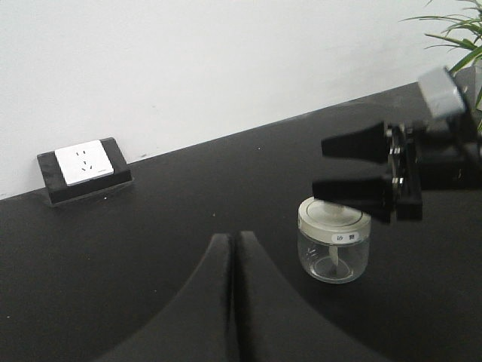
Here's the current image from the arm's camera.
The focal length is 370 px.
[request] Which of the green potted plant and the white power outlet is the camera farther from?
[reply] the green potted plant
